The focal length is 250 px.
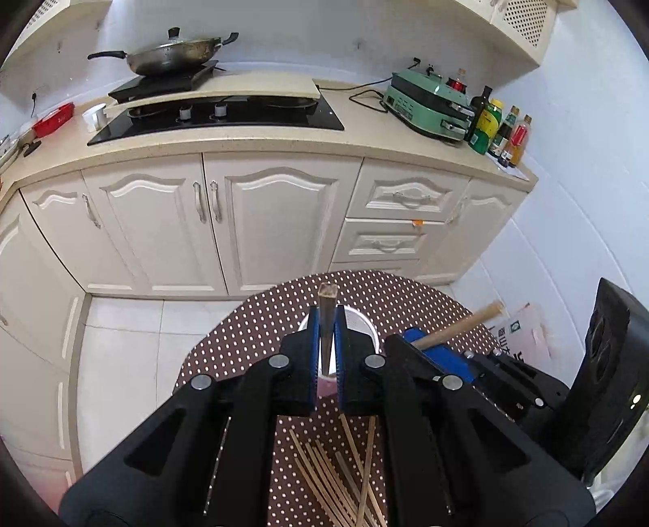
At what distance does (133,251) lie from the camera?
0.674m

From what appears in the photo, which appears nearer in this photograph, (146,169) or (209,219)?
(146,169)

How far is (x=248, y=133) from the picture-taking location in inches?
19.87

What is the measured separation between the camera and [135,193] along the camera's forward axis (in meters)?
0.520

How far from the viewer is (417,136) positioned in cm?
69.9

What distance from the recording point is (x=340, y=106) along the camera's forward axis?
2.407 feet

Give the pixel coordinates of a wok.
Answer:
[170, 56]

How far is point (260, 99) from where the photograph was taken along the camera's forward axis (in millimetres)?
597

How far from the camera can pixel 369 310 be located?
0.370 metres

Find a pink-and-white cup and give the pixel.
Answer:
(367, 328)

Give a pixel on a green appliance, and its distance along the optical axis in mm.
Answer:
[429, 101], 632 mm

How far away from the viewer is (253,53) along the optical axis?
2.396 feet

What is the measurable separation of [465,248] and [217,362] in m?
1.091

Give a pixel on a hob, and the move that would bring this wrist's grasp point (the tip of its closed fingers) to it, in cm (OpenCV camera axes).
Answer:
(219,113), offset (-26.7, -37.7, 39.0)

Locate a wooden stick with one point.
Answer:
(466, 324)

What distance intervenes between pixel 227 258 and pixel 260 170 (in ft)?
1.173

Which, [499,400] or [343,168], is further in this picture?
[343,168]

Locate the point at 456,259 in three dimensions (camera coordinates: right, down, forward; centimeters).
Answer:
(62.1, 4.5, 108.4)

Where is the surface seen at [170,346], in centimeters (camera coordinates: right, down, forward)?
(-64.8, 40.3, 84.6)

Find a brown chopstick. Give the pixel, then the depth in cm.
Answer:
(326,320), 11.6 cm

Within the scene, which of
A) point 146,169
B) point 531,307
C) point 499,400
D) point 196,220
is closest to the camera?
point 499,400

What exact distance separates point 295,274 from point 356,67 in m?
0.898

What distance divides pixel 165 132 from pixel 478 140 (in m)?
1.024
